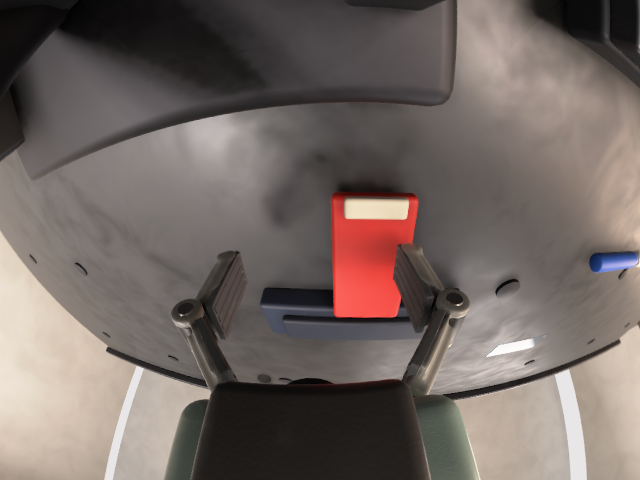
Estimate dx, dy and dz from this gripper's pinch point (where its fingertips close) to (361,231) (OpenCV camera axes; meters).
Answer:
(0.025, -0.021, 0.008)

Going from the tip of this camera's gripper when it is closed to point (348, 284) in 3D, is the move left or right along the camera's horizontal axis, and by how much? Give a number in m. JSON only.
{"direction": "right", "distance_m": 0.020}

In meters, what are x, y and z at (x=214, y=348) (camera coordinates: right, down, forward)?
(-0.037, 0.038, 0.077)

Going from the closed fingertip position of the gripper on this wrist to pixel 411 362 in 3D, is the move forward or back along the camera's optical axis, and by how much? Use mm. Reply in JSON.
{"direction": "back", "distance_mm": 66}

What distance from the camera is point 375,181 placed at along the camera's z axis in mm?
139

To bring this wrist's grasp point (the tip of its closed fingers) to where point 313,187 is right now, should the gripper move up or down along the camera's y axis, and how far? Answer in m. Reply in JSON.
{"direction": "up", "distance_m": 0.047}

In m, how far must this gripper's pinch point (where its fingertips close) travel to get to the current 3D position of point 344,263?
0.027

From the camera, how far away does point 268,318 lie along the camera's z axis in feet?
0.710

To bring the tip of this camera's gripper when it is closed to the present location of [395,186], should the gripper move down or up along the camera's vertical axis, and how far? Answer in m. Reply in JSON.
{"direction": "up", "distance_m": 0.048}

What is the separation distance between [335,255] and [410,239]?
0.155 ft

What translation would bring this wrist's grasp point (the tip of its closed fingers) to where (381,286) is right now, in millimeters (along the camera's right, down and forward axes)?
(43, 16, 30)

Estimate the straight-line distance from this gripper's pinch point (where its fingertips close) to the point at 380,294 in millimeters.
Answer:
59

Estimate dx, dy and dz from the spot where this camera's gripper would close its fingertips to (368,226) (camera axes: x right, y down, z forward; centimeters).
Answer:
(2.8, -2.4, 0.6)

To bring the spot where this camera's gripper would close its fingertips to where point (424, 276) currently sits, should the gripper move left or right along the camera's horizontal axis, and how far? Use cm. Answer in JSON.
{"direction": "right", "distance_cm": 4.8}

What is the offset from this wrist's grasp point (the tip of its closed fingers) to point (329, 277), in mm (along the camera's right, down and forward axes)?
(8, 14, 67)

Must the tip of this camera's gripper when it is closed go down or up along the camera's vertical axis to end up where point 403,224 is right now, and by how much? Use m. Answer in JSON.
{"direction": "up", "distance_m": 0.025}

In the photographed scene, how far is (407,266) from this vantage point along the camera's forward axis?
0.383ft

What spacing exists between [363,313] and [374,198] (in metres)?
0.095

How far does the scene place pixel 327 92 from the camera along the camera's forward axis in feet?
0.271

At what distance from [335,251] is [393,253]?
0.036 meters
